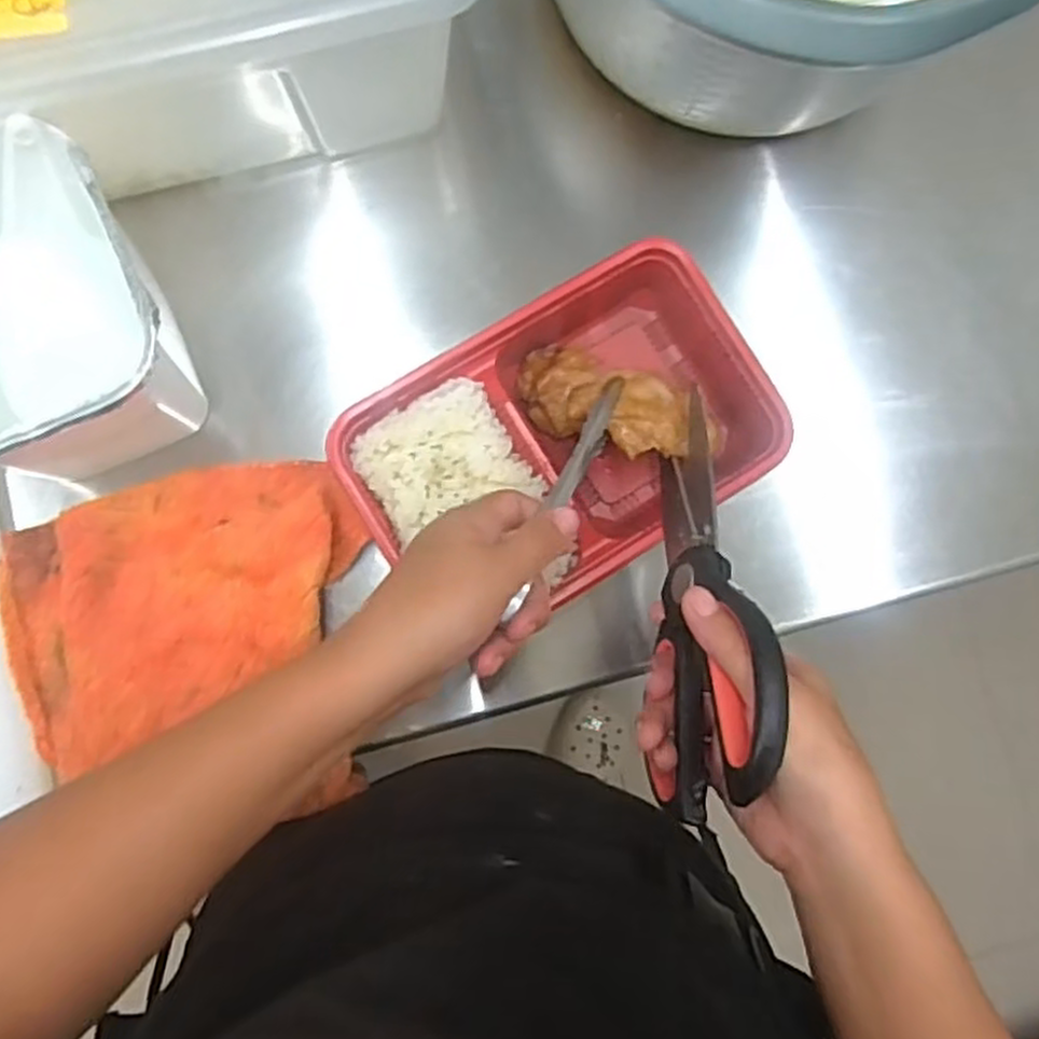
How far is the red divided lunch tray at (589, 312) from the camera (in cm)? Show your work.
Opposite edges: (378, 548), (741, 334)
Physical size across the view ≈ 22.4 cm
Size in the image = √((741 - 378)² + (548 - 334)²) = 421 px
Focal length ≈ 840 px
Distance = focal length × physical size / size in the image = 840 × 22.4 / 421 = 44.7 cm
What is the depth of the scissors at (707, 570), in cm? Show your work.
Opposite edges: (696, 386), (685, 823)
Physical size across the view ≈ 19.5 cm
Size in the image = √((696 - 685)² + (823 - 386)²) = 437 px
Distance = focal length × physical size / size in the image = 840 × 19.5 / 437 = 37.5 cm
